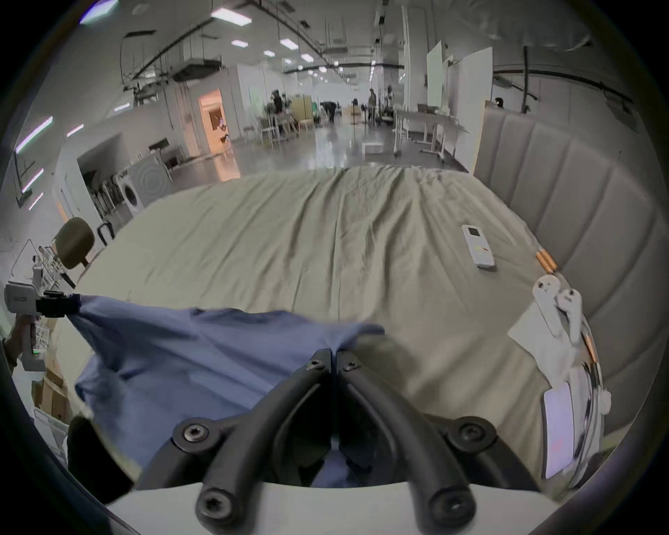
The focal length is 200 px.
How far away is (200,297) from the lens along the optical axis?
1.102 ft

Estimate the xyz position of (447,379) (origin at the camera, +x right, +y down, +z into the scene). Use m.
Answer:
(0.150, 0.149, 0.209)

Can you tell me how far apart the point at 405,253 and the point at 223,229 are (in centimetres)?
48.5

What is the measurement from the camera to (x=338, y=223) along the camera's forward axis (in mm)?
471

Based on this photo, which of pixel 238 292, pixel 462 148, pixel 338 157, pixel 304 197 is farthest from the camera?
pixel 338 157

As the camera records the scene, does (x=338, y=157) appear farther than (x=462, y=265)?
Yes

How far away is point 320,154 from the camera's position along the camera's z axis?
306.7 cm

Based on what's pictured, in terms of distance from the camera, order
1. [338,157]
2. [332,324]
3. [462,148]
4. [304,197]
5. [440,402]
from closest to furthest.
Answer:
[440,402]
[332,324]
[304,197]
[462,148]
[338,157]

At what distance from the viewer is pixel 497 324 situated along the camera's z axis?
248 mm

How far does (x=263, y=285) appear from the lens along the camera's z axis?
35.0cm

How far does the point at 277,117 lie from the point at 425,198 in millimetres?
5957

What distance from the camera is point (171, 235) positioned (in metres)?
0.53

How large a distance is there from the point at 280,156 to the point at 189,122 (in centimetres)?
533.6

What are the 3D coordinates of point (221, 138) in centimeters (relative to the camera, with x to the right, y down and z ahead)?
(-407.4, -465.5, 535.7)

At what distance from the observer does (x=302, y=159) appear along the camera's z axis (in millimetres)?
2973

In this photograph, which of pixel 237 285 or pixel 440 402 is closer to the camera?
pixel 440 402

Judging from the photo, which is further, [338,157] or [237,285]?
[338,157]

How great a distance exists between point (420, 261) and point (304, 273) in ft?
0.73

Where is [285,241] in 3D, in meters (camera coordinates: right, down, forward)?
(-0.110, -0.058, 0.436)

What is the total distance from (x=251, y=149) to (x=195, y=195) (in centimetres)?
486.2

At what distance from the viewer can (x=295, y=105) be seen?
5.12m

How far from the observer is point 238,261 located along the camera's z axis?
40.3cm

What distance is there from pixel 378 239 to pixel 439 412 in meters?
0.34
